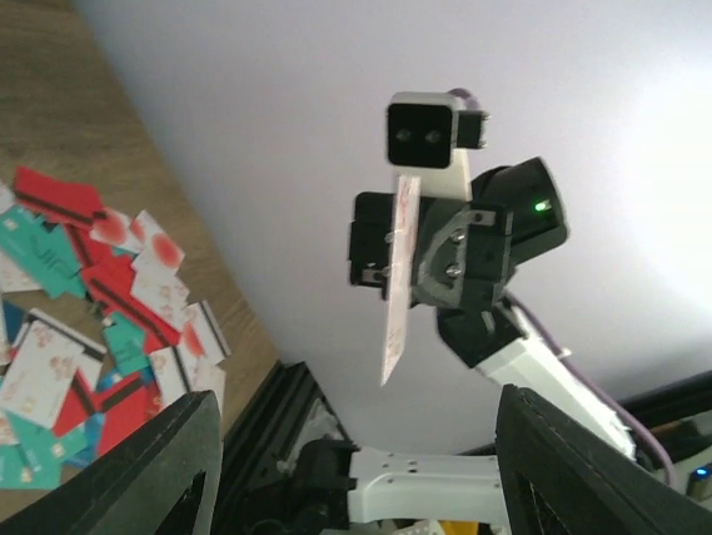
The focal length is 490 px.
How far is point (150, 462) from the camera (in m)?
0.064
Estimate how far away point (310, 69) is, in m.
0.750
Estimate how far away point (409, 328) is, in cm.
81.9
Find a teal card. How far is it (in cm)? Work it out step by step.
Position in the image: (41, 249)
Endpoints: (4, 213), (85, 289)
Apparent size = √((85 − 4)² + (289 − 213)²) = 111 px
Physical size ≈ 10.6 cm
Distance from the camera = focal length × physical size ÷ apparent size = 490 × 10.6 ÷ 111 = 46.8 cm
